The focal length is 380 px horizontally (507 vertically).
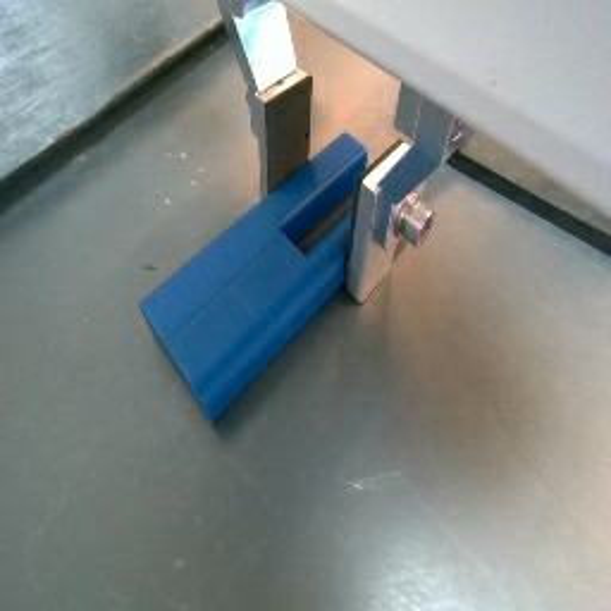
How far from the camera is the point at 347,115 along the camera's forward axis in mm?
191

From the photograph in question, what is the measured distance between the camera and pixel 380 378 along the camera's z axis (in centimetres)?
12.5

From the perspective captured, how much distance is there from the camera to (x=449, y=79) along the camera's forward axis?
0.221ft

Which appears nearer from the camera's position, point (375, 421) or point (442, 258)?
point (375, 421)

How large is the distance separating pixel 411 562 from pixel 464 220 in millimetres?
105

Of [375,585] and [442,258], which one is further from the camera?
[442,258]

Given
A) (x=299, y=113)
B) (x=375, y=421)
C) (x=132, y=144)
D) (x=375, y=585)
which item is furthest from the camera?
(x=132, y=144)

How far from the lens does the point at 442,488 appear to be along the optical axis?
10.9cm

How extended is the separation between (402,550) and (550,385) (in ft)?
0.217

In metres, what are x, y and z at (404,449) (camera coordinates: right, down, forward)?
(0.032, 0.033, 0.114)

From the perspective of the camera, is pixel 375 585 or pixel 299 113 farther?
pixel 299 113

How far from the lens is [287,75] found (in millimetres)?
138

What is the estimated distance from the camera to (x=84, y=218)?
0.531 feet

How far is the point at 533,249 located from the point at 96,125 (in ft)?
0.670

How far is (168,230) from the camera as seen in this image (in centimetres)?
15.8

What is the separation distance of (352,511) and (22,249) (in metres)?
0.152

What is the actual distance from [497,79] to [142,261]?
0.132 m

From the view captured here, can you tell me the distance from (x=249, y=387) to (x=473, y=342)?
0.079 m

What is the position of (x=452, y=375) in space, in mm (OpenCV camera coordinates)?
(52, 17, 125)

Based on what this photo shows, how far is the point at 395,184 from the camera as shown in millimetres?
114

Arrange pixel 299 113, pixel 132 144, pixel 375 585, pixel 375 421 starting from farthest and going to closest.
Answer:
pixel 132 144 > pixel 299 113 > pixel 375 421 > pixel 375 585

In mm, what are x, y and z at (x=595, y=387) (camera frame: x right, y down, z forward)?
(98, 20, 122)

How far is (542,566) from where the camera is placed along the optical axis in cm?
9.9
